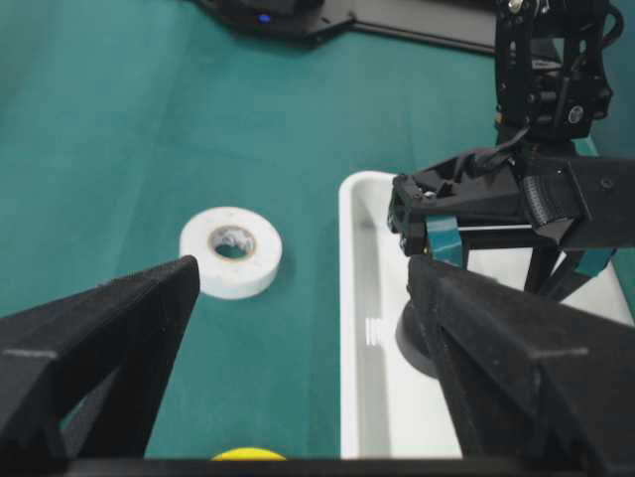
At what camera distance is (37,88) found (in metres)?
0.570

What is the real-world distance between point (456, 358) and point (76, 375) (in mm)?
73

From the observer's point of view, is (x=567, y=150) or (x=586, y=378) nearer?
(x=586, y=378)

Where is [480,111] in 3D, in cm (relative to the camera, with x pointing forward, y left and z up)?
(68.4, -17.6, 14.4)

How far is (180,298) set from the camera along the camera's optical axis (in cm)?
14.0

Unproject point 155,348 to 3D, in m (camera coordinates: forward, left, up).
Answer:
(0.131, 0.033, -0.020)

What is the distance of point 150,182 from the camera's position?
0.522 m

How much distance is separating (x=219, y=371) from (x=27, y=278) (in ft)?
0.486

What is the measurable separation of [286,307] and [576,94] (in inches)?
9.35

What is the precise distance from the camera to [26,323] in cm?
10.1

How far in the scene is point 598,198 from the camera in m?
0.312

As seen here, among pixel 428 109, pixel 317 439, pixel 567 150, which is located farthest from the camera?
pixel 428 109

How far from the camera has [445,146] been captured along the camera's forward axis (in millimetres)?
632

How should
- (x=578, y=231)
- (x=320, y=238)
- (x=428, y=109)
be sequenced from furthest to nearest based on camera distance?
(x=428, y=109)
(x=320, y=238)
(x=578, y=231)

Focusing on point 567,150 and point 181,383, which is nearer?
point 567,150

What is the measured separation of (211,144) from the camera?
0.566 meters

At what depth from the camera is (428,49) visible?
74.9 cm

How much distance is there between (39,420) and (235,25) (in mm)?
633

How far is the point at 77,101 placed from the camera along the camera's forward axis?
1.867 ft

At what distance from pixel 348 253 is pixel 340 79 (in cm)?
27.8

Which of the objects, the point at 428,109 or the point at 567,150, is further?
the point at 428,109

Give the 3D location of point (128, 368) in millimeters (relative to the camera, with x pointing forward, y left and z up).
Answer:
(127, 37, -24)

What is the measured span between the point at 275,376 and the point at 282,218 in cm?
14.6
